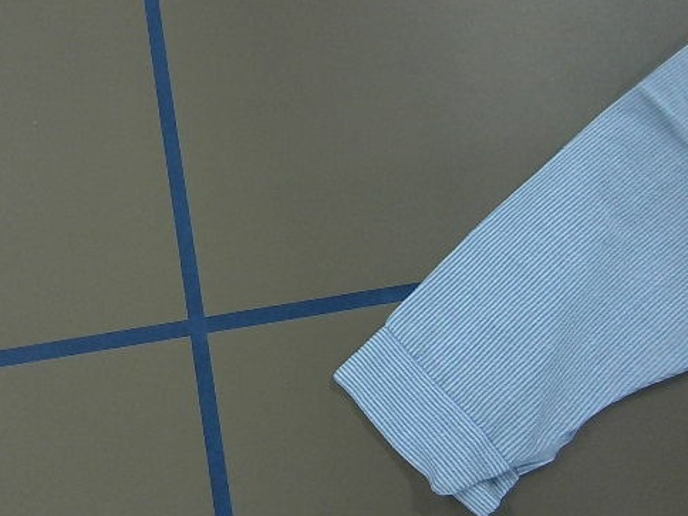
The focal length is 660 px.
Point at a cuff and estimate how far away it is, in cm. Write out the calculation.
Pixel: (417, 417)
Endpoints: (357, 351), (498, 504)
Apparent span = √((498 − 357)² + (504 − 351)²) = 208 px
Real span ≈ 11.5 cm
Depth = focal length × real span ÷ apparent span = 660 × 11.5 ÷ 208 = 36.5 cm
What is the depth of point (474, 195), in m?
0.43
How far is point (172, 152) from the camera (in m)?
0.43
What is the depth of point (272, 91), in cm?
44.0
